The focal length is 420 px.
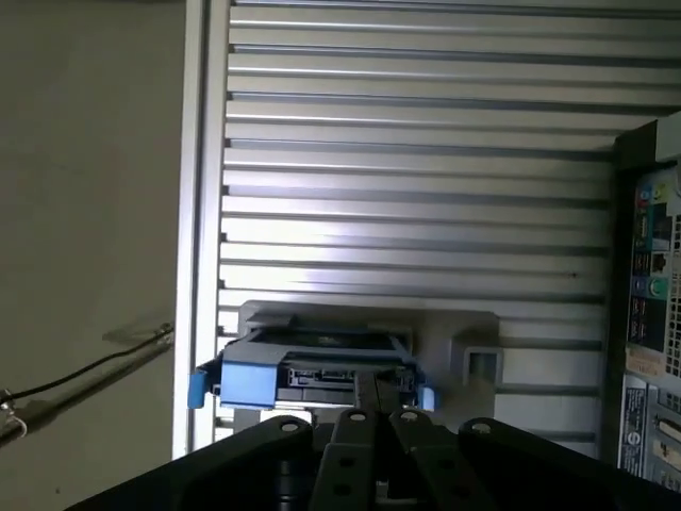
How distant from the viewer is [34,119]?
1168mm

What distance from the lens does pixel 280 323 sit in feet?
1.047

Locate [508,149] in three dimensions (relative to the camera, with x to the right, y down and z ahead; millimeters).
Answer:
(139, -93, 348)

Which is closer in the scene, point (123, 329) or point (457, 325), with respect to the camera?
point (457, 325)

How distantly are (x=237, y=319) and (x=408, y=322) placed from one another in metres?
0.143

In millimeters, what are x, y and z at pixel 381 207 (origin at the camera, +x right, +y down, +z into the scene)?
(35, -45, 352)

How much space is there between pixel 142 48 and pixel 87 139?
11.67 inches

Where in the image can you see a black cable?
(83,369)

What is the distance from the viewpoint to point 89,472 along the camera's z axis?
1.174 meters

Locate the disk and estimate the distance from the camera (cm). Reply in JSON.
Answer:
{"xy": [318, 371], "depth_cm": 20.3}

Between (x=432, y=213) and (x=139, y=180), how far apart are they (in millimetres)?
1043

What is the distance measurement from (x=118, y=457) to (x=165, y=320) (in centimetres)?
41.1

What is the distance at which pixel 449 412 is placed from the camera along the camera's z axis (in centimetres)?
34.7

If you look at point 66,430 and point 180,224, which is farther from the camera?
point 66,430

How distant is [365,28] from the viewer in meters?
0.351

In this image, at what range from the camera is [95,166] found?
45.80 inches

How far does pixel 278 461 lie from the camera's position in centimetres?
9.6

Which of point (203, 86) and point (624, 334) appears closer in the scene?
point (624, 334)

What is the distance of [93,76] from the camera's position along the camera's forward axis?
3.820ft
